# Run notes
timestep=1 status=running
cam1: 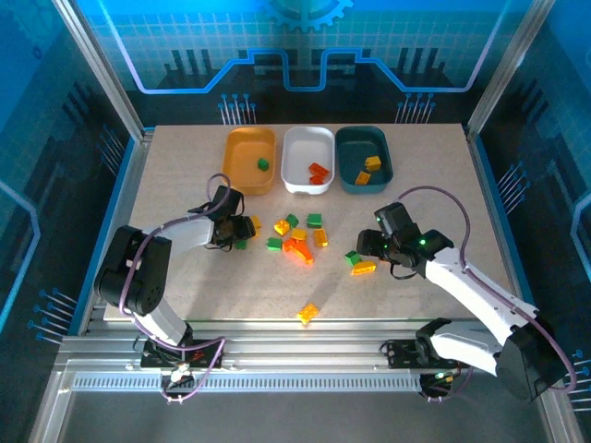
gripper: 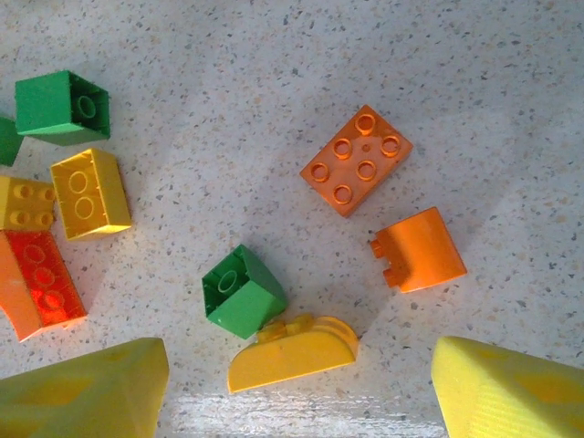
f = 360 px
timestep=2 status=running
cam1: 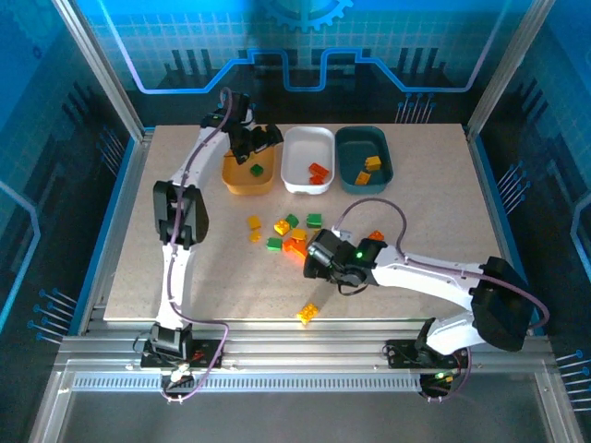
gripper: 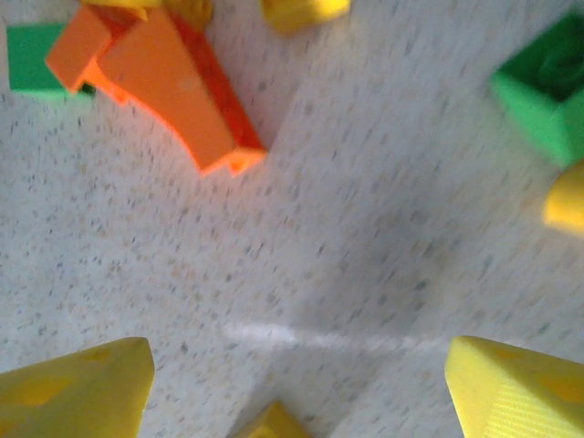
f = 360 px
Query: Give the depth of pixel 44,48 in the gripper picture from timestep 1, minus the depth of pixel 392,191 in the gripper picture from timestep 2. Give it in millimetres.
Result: 97
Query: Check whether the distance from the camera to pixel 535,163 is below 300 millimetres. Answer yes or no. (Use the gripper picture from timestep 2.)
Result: Yes
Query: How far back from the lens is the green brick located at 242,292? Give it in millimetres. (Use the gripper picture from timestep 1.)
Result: 173
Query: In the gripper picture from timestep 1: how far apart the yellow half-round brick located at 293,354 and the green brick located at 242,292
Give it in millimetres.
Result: 38
